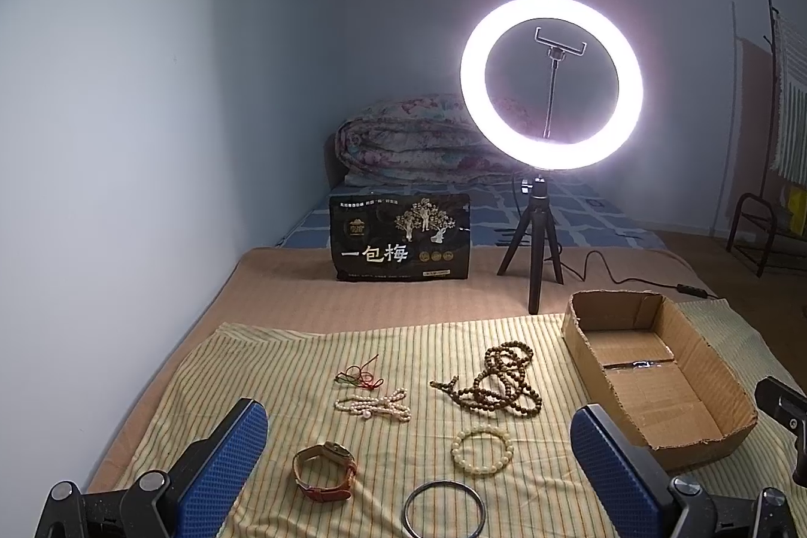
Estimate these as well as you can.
**Question:** With x increasing rightward, is the step dx from the empty cardboard box at (707, 395) to the image centre positive?
**Answer:** no

**Question:** To move the empty cardboard box at (707, 395) away from the middle of the image, do I slide it left or right?
**Answer:** right

